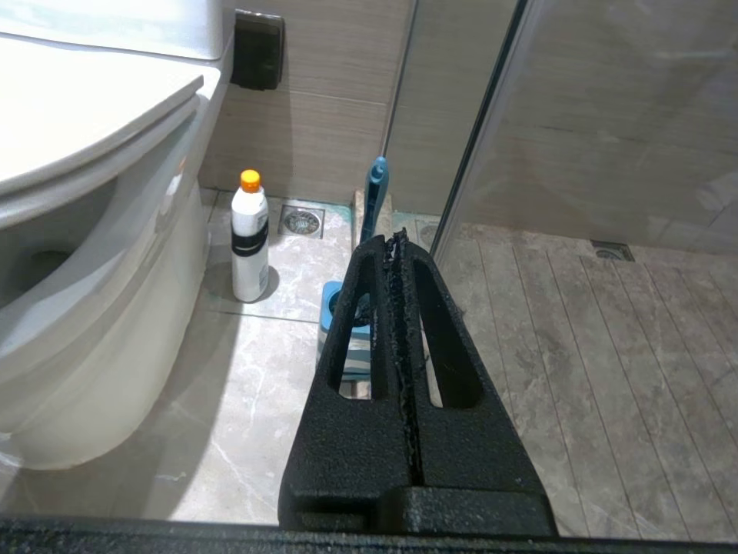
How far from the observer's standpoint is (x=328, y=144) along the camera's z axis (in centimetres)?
100.5

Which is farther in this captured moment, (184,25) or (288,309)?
(288,309)

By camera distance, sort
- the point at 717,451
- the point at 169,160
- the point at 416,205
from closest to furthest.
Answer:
the point at 169,160, the point at 717,451, the point at 416,205

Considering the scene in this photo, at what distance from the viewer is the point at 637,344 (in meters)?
0.890

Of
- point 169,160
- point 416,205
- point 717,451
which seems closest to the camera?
point 169,160

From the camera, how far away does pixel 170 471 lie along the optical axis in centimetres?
65.9

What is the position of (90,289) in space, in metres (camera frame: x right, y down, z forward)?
(-0.240, 0.010, 0.409)

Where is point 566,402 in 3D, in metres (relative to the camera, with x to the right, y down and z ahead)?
(0.304, 0.193, 0.786)

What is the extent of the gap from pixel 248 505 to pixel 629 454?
0.549m

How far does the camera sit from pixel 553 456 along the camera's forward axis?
0.722 meters

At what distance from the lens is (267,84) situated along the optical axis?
0.840 meters

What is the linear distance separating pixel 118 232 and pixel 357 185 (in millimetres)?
665

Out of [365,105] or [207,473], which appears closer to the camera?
[207,473]

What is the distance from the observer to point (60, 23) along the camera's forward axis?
1.984 ft

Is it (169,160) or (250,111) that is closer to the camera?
(169,160)

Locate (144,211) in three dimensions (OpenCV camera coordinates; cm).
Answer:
(-22.2, -6.4, 47.1)

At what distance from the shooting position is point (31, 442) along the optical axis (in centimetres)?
55.5

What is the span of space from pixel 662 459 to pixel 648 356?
0.192 m

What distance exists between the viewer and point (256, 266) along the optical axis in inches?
31.37

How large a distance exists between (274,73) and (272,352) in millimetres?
471

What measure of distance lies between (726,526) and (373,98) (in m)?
0.865

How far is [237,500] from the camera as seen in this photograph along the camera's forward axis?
0.650 m

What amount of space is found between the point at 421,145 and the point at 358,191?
17.7 cm
